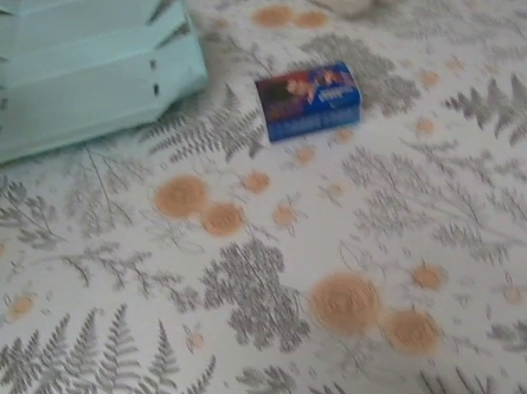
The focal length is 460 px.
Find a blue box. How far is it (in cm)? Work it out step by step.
Position in the image: (309, 101)
Opposite edges: (263, 111), (358, 89)
Apparent span = sqrt((358 - 263)**2 + (111 - 89)**2) = 98 px
Real span ~ 7.2 cm
Depth = focal length * real span / apparent span = 460 * 7.2 / 98 = 33.8 cm
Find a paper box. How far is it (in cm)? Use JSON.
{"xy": [72, 66], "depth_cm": 45.4}
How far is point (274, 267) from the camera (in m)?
0.300
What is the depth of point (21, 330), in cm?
29.5
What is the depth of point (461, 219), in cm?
30.4
